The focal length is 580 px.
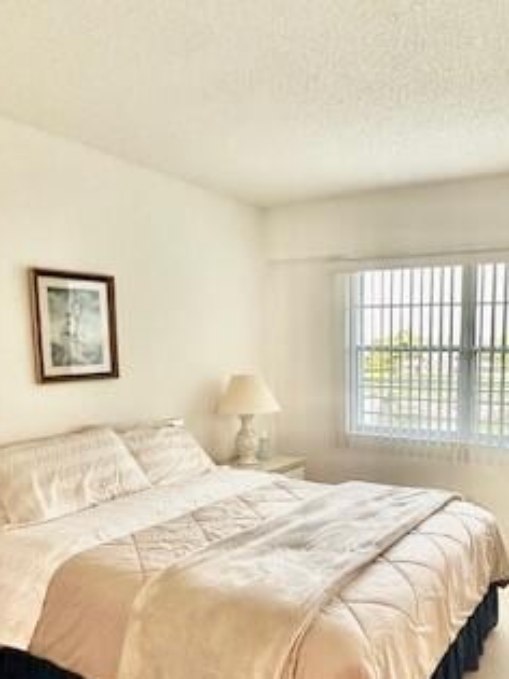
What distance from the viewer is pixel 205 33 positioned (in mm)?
2248

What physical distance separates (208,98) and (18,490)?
1956 mm

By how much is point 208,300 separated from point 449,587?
2.82 m

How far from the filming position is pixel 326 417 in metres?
4.60

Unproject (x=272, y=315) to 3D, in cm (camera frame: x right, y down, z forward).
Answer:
(19, -16, 489)

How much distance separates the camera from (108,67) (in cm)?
261

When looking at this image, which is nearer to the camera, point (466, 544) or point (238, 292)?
point (466, 544)

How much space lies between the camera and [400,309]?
4.20 meters

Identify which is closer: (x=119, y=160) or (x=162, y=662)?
(x=162, y=662)

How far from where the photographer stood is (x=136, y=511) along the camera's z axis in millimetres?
2779

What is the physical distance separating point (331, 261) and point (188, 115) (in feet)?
5.95

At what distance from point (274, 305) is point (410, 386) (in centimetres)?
136

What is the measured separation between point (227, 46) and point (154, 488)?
2.14 m

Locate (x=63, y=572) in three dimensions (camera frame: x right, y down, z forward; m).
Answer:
(-0.69, 0.89, 2.23)

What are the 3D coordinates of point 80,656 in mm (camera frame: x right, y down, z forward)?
(-600, 1134, 2055)

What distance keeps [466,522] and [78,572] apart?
164cm

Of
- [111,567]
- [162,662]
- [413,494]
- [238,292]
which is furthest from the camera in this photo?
[238,292]

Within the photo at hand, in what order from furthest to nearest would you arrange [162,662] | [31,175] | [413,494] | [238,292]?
[238,292], [31,175], [413,494], [162,662]

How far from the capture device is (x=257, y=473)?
349cm

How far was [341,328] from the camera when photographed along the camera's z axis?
448 centimetres

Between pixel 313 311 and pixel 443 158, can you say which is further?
pixel 313 311

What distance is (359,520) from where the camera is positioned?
247 centimetres

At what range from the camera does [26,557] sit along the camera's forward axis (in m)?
2.37
